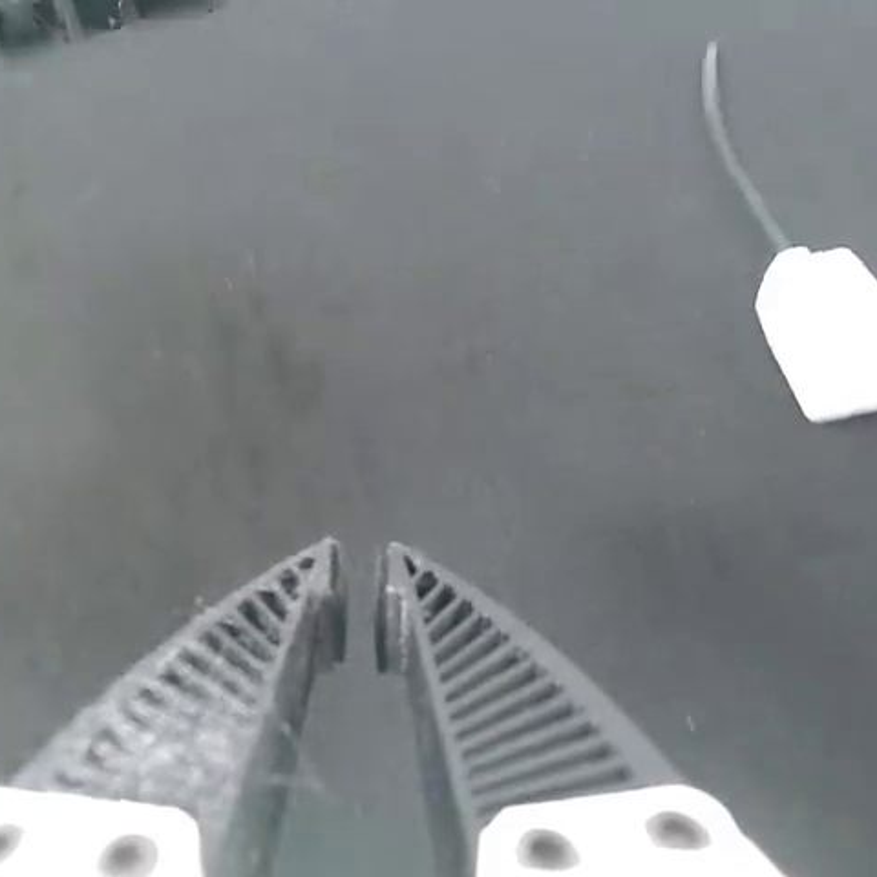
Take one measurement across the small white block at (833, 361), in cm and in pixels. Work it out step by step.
True size ≈ 4.7 cm
Endpoints: (817, 422), (862, 262)
Apparent size = √((862 − 817)² + (422 − 262)²) = 166 px
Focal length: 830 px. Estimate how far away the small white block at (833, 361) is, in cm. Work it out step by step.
Depth = focal length × true size / apparent size = 830 × 4.7 / 166 = 23.5 cm
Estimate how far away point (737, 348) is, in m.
0.26
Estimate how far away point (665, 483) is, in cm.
23.9
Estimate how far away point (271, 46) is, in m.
0.36
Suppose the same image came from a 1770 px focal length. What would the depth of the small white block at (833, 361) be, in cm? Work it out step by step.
Depth = focal length × true size / apparent size = 1770 × 4.7 / 166 = 50.1 cm
